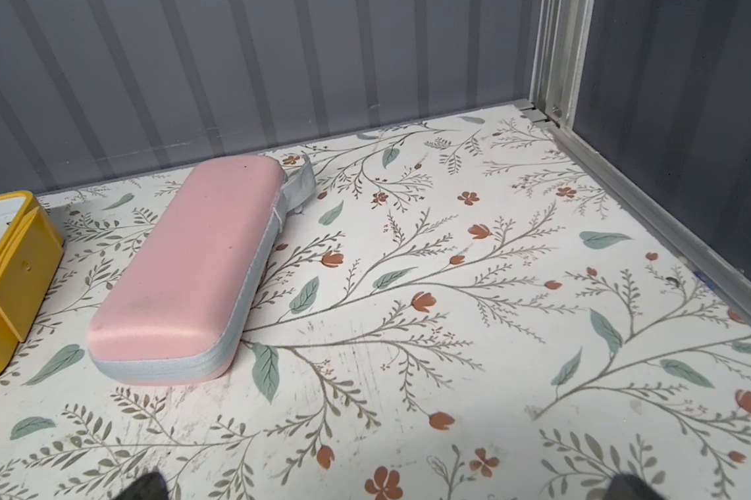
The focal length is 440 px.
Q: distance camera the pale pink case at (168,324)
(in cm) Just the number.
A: 22.4
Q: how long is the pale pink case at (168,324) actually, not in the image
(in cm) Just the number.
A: 17.2
